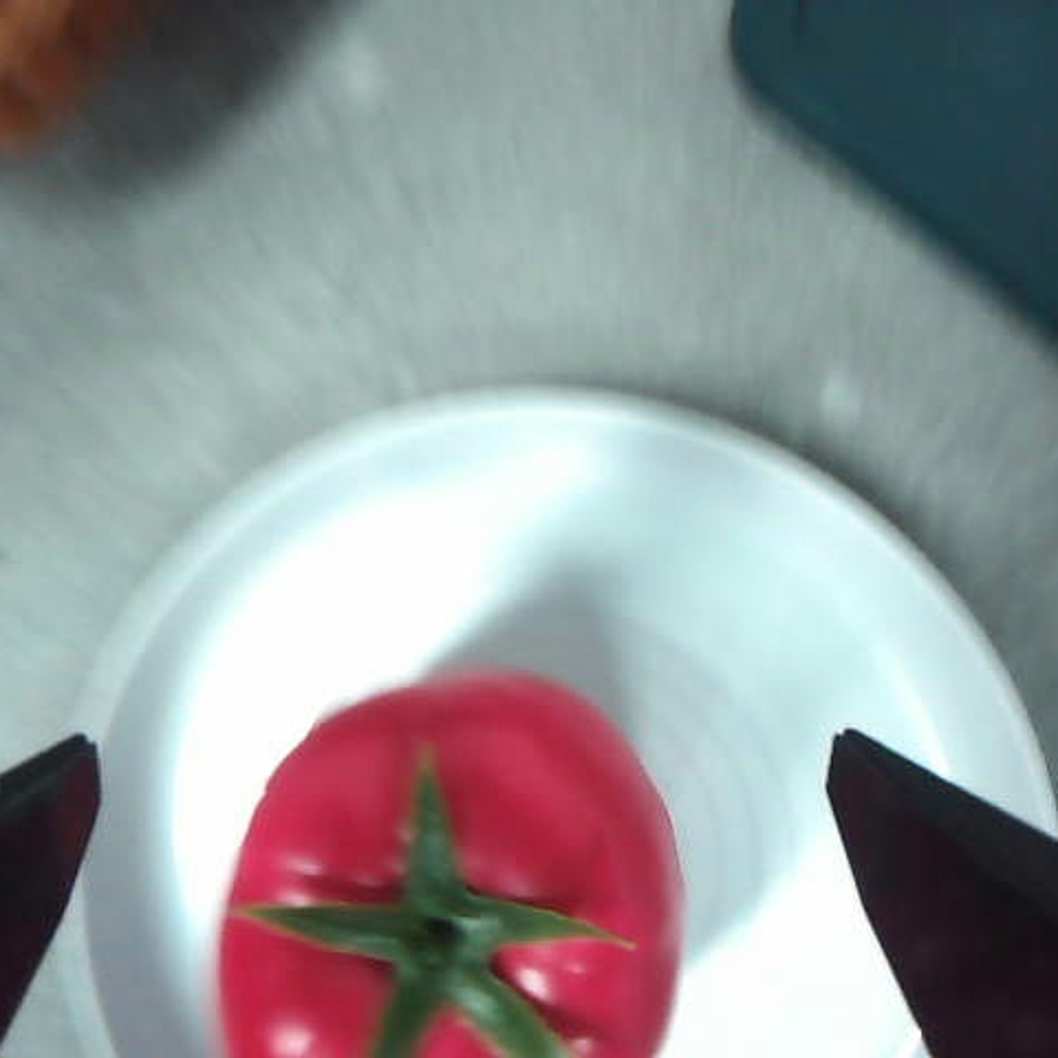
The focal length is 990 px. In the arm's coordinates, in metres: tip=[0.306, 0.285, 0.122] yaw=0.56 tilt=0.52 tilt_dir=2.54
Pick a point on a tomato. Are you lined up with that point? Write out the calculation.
Tomato: at (452, 871)
Where the gripper would land: (506, 742)
Error right in the picture ≈ -0.006 m
Error up in the picture ≈ -0.017 m
Picture right, in the arm's axes = (cos(yaw), sin(yaw)) = (cos(0.56), sin(0.56)) = (0.847, 0.531)
Picture up, in the arm's axes = (-sin(yaw), cos(yaw)) = (-0.531, 0.847)
Move = error right × picture right + error up × picture up = -0.006 × (0.847, 0.531) + (-0.017) × (-0.531, 0.847) = (0.004, -0.018) m
Target = tip + move = (0.306, 0.285) + (0.004, -0.018) = (0.310, 0.267) m
Distance to move = √(0.004² + (-0.018)²) = 0.018 m
Lined up (within 0.02 m)? 0.018 < 0.02, so yes
